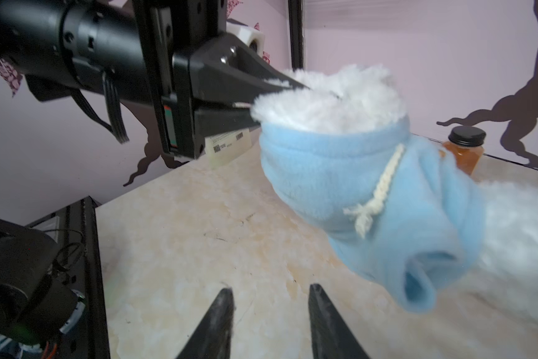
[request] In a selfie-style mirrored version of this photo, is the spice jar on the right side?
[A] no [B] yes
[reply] [A] no
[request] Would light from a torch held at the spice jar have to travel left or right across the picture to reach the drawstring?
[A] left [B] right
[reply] [A] left
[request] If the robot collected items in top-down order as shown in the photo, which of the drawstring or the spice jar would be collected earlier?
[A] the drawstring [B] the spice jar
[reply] [B] the spice jar
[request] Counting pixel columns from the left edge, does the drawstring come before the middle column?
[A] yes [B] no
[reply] [B] no
